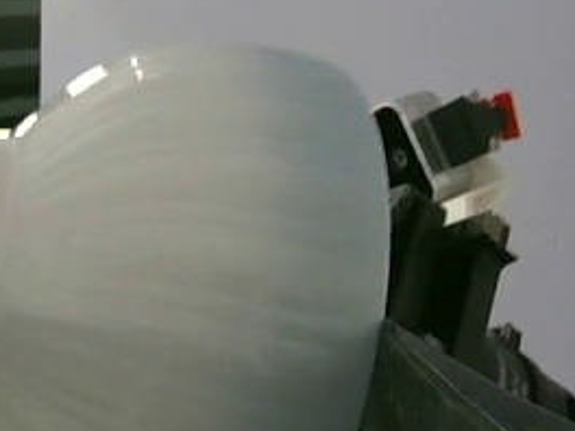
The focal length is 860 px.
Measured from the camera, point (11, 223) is 0.135 m away.
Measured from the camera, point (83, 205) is 0.134 m away.
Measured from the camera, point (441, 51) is 0.613 m away.
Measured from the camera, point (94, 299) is 0.131 m away.
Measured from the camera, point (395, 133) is 0.326 m away.
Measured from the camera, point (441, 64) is 0.615 m away.
